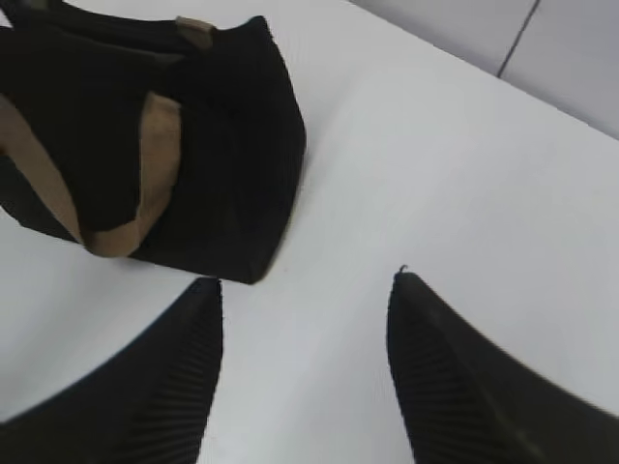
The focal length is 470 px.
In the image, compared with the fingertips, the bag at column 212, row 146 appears higher.
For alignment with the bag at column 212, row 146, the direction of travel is left.
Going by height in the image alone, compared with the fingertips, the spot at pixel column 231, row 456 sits lower.
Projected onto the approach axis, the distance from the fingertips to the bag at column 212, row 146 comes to 20.0 centimetres.
